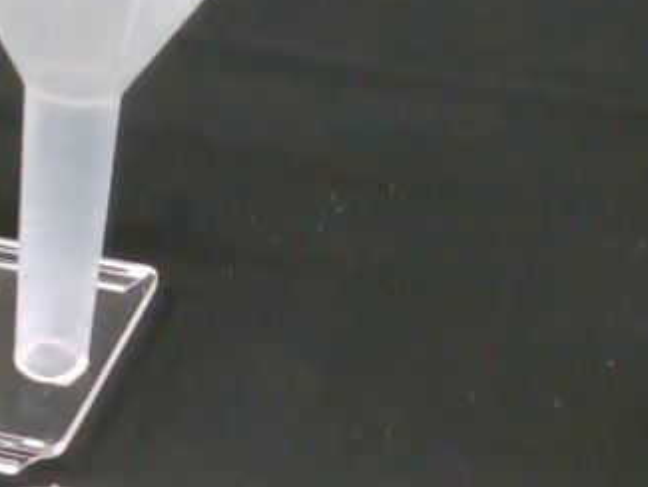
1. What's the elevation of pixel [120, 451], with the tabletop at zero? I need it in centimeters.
Its height is 0.0 centimeters.
